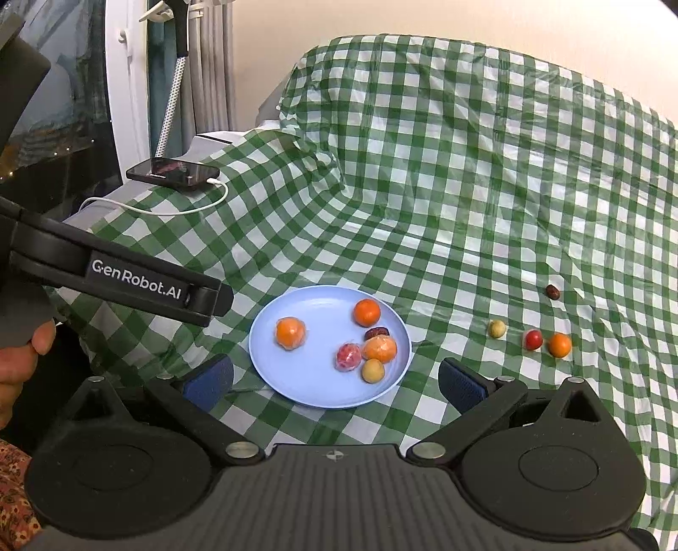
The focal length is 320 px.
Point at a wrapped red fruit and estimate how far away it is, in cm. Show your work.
Position in the image: (348, 357)
Endpoints: (335, 357), (362, 357)
Apparent span = 362 − 335 = 27 px
Actual span ≈ 3.1 cm
Distance from the camera = focal length × actual span / apparent span = 320 × 3.1 / 27 = 36.7 cm
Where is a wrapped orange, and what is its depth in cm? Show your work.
Position in the image: (290, 332)
Endpoints: (290, 316), (290, 350)
Apparent span = 350 − 316 = 34 px
Actual span ≈ 4.1 cm
Distance from the camera = focal length × actual span / apparent span = 320 × 4.1 / 34 = 38.6 cm
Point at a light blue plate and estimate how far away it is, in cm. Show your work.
Position in the image: (304, 381)
Endpoints: (248, 347), (412, 347)
Apparent span = 412 − 248 = 164 px
Actual span ≈ 19.8 cm
Distance from the camera = focal length × actual span / apparent span = 320 × 19.8 / 164 = 38.6 cm
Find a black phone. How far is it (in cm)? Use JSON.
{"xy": [173, 173], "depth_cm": 41.9}
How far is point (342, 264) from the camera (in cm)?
54.2
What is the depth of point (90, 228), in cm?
29.6
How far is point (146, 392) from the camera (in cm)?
7.8
